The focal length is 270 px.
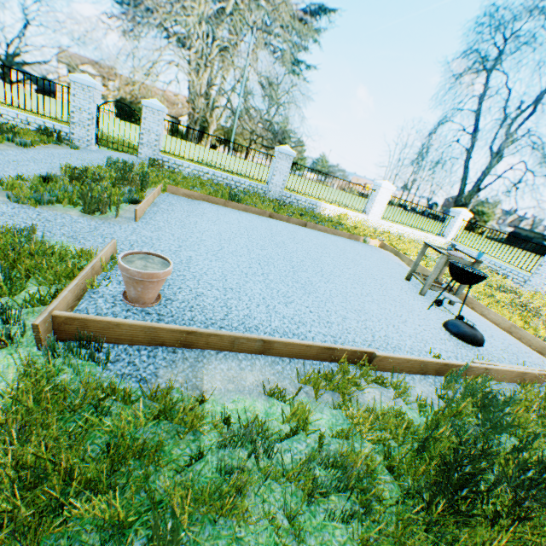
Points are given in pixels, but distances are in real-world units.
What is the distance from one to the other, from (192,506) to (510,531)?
2087mm

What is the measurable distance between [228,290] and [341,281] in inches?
97.4

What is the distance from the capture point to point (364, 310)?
4.26 metres

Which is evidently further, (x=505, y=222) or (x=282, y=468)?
(x=505, y=222)

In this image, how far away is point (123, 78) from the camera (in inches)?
2026

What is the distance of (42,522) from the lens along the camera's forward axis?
127cm

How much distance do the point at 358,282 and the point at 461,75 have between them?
220 ft

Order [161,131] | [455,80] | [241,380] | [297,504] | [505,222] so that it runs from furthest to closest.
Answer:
[505,222] > [455,80] > [161,131] > [241,380] > [297,504]

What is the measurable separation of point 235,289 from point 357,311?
1898 millimetres

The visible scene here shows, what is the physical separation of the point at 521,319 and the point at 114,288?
870 centimetres

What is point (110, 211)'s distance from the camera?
17.7ft

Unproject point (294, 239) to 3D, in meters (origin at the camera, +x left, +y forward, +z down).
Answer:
(-0.56, 7.01, -0.87)

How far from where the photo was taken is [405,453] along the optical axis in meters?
2.12

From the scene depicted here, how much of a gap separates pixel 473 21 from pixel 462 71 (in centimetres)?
679

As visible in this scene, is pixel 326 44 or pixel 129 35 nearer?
pixel 129 35

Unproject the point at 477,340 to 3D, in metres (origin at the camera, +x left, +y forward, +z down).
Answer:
(-3.21, 4.29, 1.07)

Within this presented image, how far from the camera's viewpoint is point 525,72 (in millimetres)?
46656

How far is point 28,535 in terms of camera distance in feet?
4.11

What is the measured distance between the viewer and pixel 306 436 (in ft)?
7.10

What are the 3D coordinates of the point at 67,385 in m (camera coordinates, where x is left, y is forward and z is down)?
(1.37, 1.83, 0.75)

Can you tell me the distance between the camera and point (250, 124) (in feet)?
199

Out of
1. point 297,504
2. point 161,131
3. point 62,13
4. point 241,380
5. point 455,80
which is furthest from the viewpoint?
point 455,80

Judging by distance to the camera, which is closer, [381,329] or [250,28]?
[381,329]
